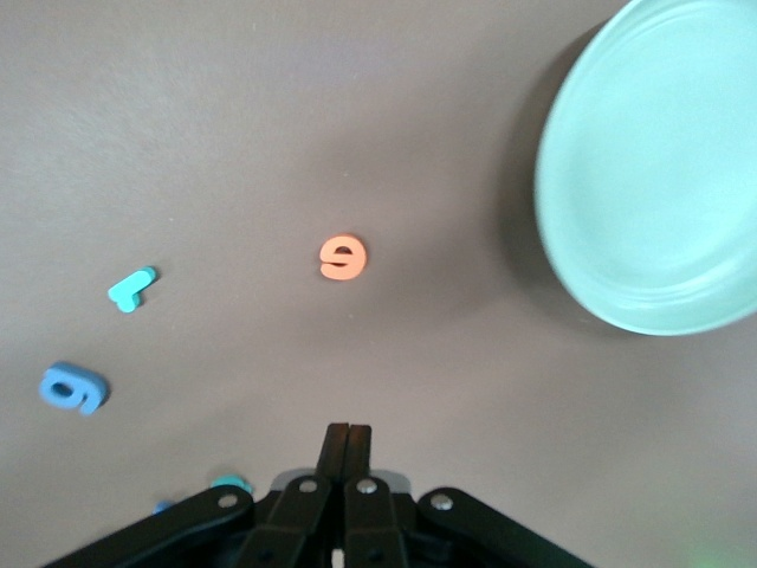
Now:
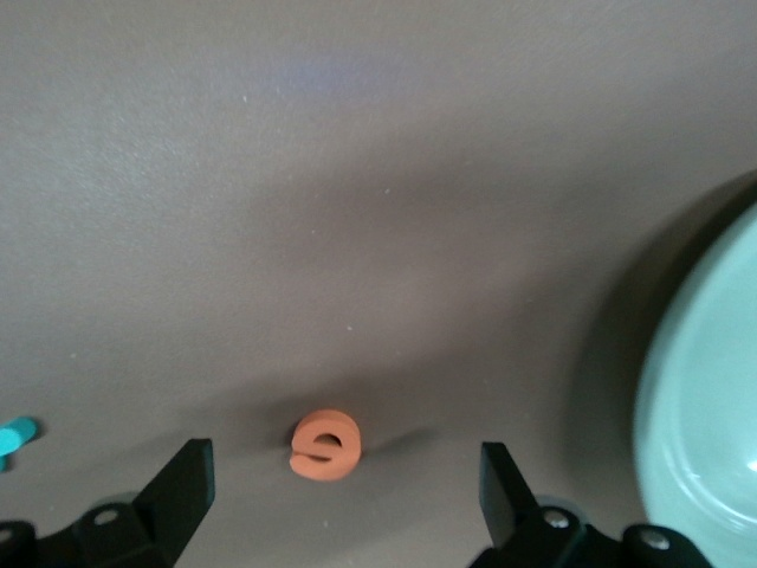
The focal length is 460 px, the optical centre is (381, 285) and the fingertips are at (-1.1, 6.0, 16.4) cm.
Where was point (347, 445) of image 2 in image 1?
[356, 253]
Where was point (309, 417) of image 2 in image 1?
[329, 239]
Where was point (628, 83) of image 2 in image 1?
out of view
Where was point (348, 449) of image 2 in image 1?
[357, 256]
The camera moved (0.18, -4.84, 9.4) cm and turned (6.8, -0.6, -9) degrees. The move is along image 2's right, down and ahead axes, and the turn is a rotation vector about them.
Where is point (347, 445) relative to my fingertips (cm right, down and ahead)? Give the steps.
Same point in image 1: (356, 253)
Lens distortion: small
With the camera's turn undone = (356, 253) rotated by (-6.8, 0.6, 9) degrees = (362, 304)
Shift in y = 304 - 445 = -141 px
Pixels from centre = 304 - 285 = 19 px
Depth = (focal length * move down - pixels from centre * move ahead) / shift = (460 * (-4.84) - 19 * 9.4) / (-141) = (-2226.4 - 178.6) / (-141) = -2405 / (-141) = 17.1 cm
Right of the camera = (x - centre x) * depth / focal length = (347 - 381) * 17.1 / 460 = -1.3 cm
Down from the camera = (y - centre y) * depth / focal length = (445 - 285) * 17.1 / 460 = 5.9 cm
From the fingertips = (right, down, depth) - fingertips = (-1.3, 5.9, 17.1) - (-1.1, 6.0, 16.4) = (-0.2, -0.1, 0.7) cm
Would the fingertips close on that exact spot? maybe
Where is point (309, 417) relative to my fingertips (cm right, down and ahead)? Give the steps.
Same point in image 1: (329, 239)
Lens distortion: small
With the camera's turn undone = (329, 239) rotated by (-6.8, 0.6, 9) degrees = (338, 286)
Shift in y = 286 - 417 = -131 px
Pixels from centre = 286 - 285 = 1 px
Depth = (focal length * move down - pixels from centre * move ahead) / shift = (460 * (-4.84) - 1 * 9.4) / (-131) = (-2226.4 - 9.4) / (-131) = -2235.8 / (-131) = 17.1 cm
Right of the camera = (x - centre x) * depth / focal length = (309 - 381) * 17.1 / 460 = -2.7 cm
Down from the camera = (y - centre y) * depth / focal length = (417 - 285) * 17.1 / 460 = 4.9 cm
From the fingertips = (right, down, depth) - fingertips = (-2.7, 4.9, 17.1) - (-1.1, 6.0, 16.4) = (-1.6, -1.1, 0.7) cm
Would the fingertips close on that exact spot? maybe
